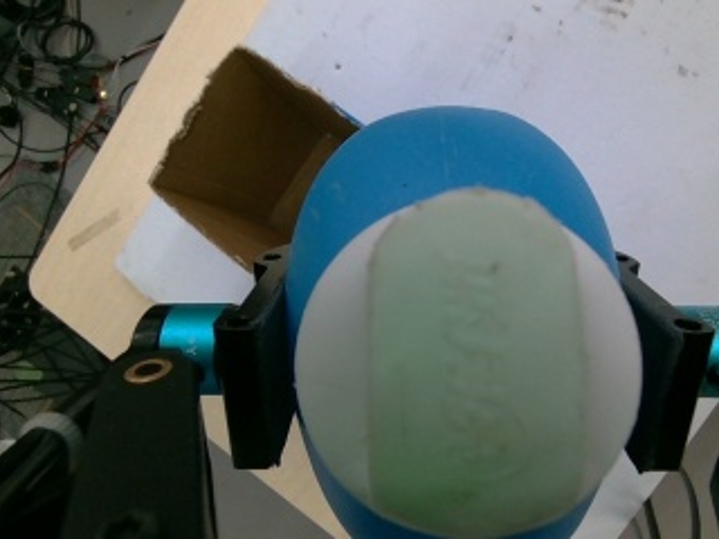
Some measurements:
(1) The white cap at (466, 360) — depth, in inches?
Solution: 2.4 inches from the camera.
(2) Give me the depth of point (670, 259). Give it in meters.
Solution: Somewhere near 0.359 meters.
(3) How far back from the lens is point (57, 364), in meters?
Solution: Maybe 1.177 meters.
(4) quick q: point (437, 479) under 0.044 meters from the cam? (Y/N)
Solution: N.
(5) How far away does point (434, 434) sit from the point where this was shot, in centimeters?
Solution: It's about 6.1 centimeters away.
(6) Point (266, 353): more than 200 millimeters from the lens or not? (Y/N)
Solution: N.
